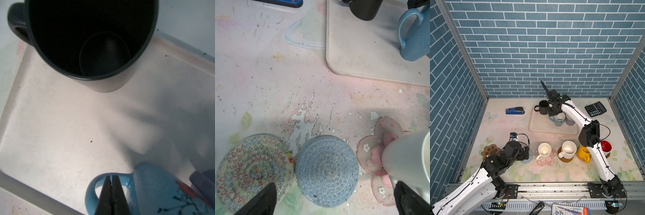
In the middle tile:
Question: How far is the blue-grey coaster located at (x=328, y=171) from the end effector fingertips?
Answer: 11.6 centimeters.

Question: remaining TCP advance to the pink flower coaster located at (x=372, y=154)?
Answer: 11.5 centimeters.

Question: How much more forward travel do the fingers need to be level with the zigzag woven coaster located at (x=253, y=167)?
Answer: 7.1 centimeters.

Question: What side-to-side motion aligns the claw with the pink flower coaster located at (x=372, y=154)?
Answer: 7.4 centimeters to the right.

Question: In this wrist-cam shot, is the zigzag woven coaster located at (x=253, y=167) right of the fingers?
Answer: No.

